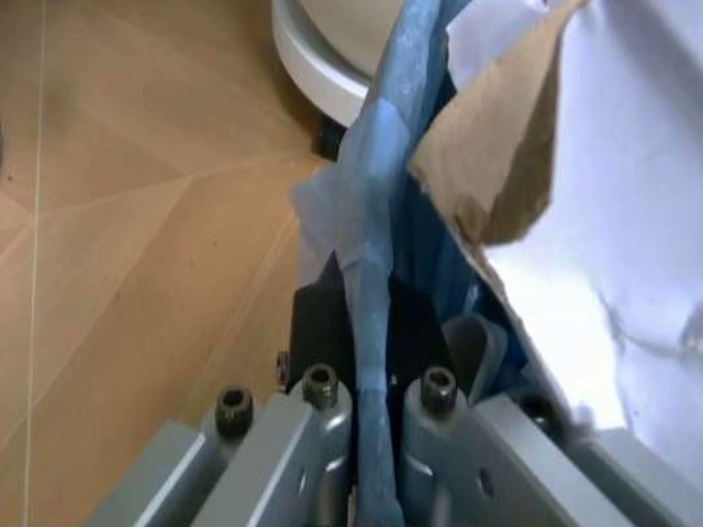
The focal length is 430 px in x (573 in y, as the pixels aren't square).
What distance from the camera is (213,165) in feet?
1.935

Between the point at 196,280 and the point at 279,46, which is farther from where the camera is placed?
the point at 279,46

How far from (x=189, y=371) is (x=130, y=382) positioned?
0.213ft

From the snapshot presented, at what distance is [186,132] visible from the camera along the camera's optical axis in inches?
23.93

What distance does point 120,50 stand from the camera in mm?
659

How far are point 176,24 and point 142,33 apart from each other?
56 millimetres

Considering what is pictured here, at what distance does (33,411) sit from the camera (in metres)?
0.432

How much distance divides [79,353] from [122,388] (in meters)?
0.062

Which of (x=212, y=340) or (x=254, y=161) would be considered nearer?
(x=212, y=340)

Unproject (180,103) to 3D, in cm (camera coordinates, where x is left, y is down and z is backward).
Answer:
(25.7, -18.0, -62.8)

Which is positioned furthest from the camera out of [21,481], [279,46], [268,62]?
[268,62]

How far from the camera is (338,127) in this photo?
0.581 meters

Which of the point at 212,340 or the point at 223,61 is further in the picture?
the point at 223,61

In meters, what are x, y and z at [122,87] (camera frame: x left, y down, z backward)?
(0.348, -0.200, -0.629)

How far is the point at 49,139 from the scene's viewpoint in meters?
0.576

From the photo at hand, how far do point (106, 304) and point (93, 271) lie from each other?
4.1 centimetres

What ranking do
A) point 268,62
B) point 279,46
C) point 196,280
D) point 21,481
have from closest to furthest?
point 21,481 → point 196,280 → point 279,46 → point 268,62

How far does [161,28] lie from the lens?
690mm

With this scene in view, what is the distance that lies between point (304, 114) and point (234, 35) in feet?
0.576

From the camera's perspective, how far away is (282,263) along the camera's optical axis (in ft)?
1.773

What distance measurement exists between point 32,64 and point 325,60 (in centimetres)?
47.0

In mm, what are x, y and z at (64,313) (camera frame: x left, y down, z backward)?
(338, 44, -478)

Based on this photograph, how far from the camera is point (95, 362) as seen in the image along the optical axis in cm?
46.1
